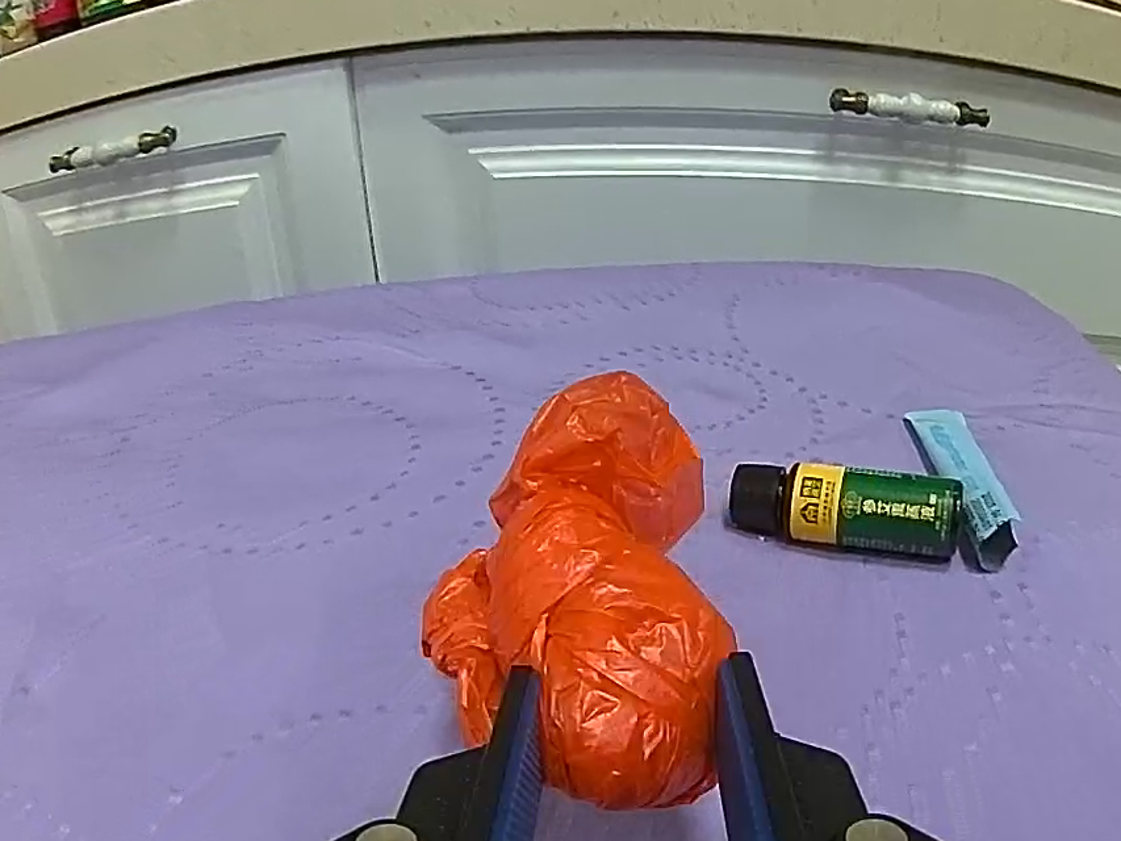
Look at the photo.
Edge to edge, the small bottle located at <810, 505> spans 2.3 cm.
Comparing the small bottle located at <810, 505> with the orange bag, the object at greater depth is the small bottle.
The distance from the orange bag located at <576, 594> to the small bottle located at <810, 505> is 12.3 cm.
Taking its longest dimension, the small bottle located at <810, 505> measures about 6.8 cm.
